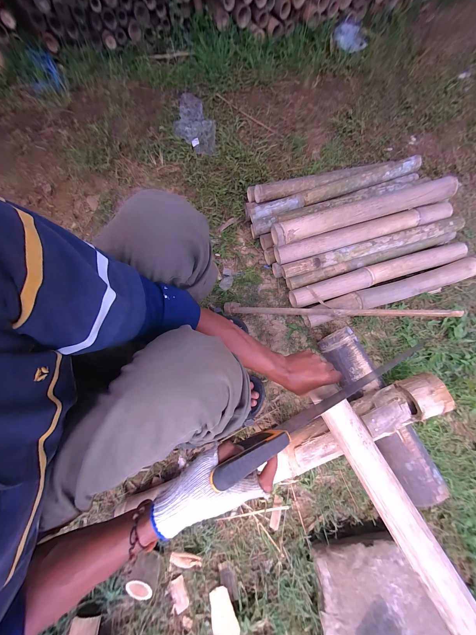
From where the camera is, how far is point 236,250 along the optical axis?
0.817 meters

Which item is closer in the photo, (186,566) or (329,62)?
(186,566)

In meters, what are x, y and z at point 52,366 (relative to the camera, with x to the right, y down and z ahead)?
(-0.186, 0.048, 0.219)

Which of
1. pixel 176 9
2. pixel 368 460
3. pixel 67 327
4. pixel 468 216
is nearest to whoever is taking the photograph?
pixel 67 327

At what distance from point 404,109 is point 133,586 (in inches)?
77.10

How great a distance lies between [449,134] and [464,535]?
4.915ft

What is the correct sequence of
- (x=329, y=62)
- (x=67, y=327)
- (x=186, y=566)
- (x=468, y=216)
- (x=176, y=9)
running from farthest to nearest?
1. (x=329, y=62)
2. (x=176, y=9)
3. (x=468, y=216)
4. (x=186, y=566)
5. (x=67, y=327)

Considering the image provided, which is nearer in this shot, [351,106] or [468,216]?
[468,216]

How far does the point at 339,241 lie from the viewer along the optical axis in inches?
27.14

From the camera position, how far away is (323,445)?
18.79 inches

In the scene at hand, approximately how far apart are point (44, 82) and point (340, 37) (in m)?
1.481

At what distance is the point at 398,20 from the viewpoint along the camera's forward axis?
1207mm

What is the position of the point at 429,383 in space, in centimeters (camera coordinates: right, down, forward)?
(43.3, 14.7, 49.4)

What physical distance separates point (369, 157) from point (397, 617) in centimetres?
138.8

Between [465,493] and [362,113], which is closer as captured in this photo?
[465,493]

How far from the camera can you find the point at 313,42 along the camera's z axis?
1.080 meters

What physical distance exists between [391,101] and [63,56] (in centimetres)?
159.0

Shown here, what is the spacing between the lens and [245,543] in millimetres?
551

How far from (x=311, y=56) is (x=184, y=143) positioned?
82.7 centimetres

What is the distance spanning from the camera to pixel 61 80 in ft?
3.231

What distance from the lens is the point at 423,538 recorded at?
0.378 metres

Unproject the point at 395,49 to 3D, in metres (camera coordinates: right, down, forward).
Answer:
(0.841, -1.443, 1.138)

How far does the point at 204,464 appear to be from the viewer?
300 mm
